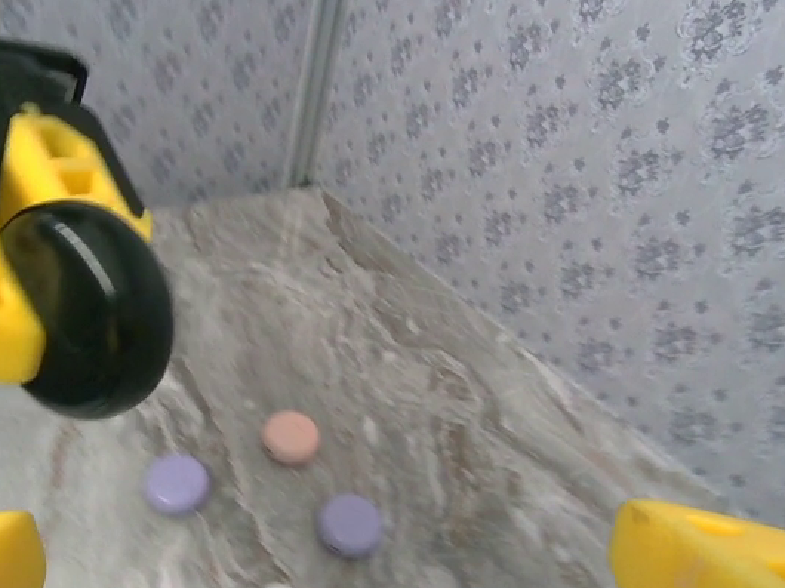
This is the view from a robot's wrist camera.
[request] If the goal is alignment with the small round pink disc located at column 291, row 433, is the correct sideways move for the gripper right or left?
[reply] left
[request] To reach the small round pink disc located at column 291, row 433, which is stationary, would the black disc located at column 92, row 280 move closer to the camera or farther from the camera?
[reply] farther
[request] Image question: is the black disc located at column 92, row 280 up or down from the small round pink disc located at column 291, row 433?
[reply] up
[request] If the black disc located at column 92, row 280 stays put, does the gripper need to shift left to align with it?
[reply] yes
